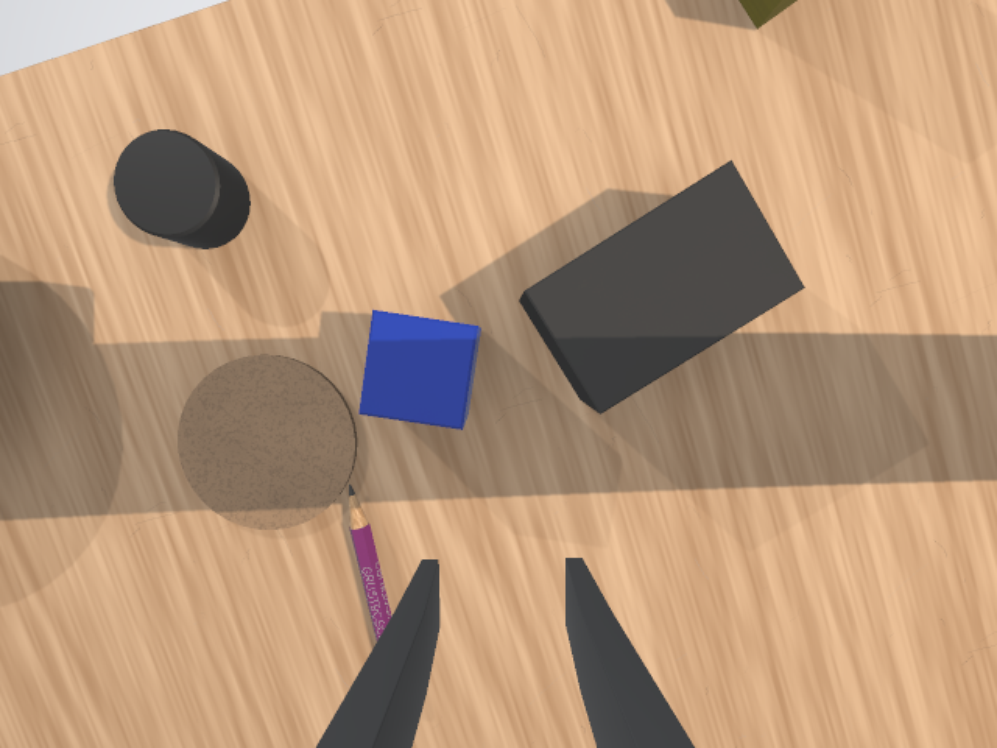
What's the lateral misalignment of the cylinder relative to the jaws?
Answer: 140 millimeters to the left, roughly.
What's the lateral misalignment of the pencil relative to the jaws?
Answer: 67 millimeters to the left, roughly.
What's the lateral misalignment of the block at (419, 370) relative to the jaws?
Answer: 34 millimeters to the left, roughly.
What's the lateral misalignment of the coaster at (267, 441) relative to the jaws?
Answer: 118 millimeters to the left, roughly.
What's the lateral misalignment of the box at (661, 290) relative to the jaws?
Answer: 64 millimeters to the right, roughly.
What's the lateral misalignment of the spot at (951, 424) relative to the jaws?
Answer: 232 millimeters to the right, roughly.
